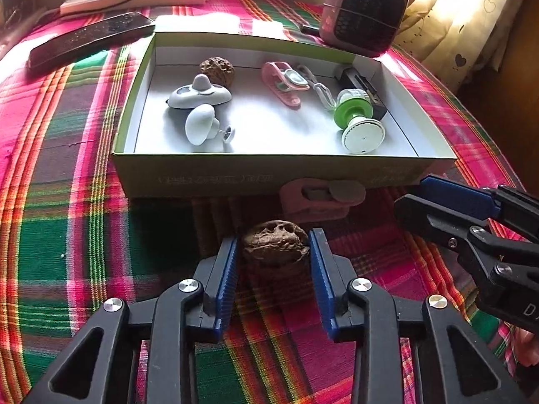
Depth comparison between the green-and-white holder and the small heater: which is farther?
small heater

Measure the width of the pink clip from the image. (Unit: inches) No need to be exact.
1

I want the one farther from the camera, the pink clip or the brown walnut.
pink clip

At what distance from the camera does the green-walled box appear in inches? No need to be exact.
5

